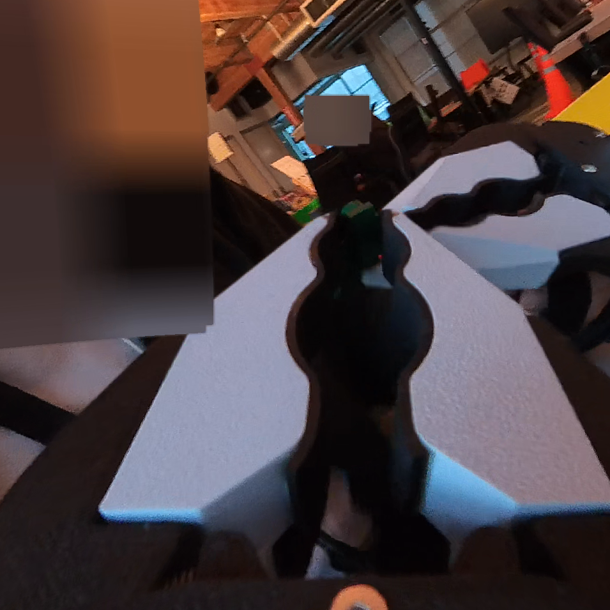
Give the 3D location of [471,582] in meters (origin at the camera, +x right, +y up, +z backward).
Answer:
(0.018, -0.028, -0.054)

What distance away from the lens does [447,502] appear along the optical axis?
7.1 centimetres

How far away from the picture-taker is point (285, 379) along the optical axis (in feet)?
0.277

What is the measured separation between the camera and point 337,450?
1.128 feet

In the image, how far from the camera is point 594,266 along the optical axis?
0.540 ft

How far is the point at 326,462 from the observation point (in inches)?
13.18

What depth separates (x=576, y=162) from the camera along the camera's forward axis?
0.644ft

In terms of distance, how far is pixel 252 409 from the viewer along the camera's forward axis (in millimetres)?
80

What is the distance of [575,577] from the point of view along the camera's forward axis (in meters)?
0.056

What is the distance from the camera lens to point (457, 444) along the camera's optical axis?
7.2cm

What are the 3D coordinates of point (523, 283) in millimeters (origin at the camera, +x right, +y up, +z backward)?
(74, 8, -164)
